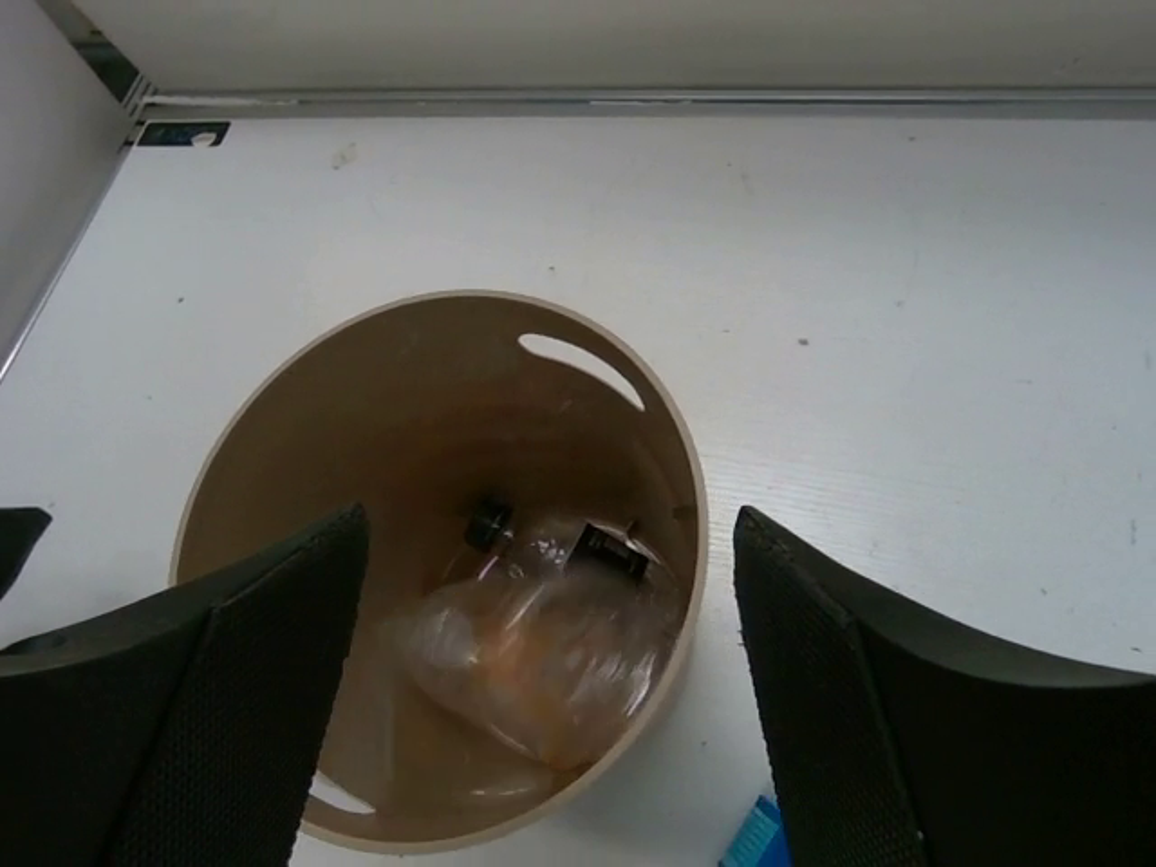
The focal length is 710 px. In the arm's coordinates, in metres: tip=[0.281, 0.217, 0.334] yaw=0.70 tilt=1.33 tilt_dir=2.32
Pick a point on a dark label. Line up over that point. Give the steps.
Dark label: pixel (600, 546)
Spot straight below the gripper: (680, 689)
Error right in the picture ≈ -0.033 m
Error up in the picture ≈ 0.067 m
Picture right, in the arm's axes = (cos(yaw), sin(yaw)) = (cos(0.70), sin(0.70)) = (0.765, 0.644)
Picture up, in the arm's axes = (-sin(yaw), cos(yaw)) = (-0.644, 0.765)
Move = error right * picture right + error up * picture up = -0.033 * (0.765, 0.644) + 0.067 * (-0.644, 0.765) = (-0.068, 0.030) m
Target = tip + move = (0.281, 0.217) + (-0.068, 0.030) = (0.213, 0.247) m
Length of the move = sqrt((-0.068)^2 + 0.030^2) = 0.074 m
Lined up to begin with (within 0.02 m)? 0.074 >= 0.02, so no
